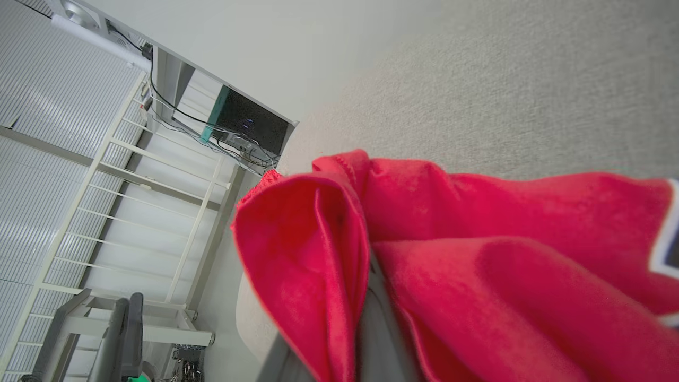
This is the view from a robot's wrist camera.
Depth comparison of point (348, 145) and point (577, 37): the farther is point (348, 145).
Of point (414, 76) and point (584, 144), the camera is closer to point (584, 144).
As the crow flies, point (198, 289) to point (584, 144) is 248.2 cm.
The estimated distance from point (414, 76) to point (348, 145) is 10.3 cm.
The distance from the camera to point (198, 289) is 214.2 cm.
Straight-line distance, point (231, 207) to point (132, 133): 88.5 cm.
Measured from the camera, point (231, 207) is 226.3 cm away.
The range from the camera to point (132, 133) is 191.8 cm.
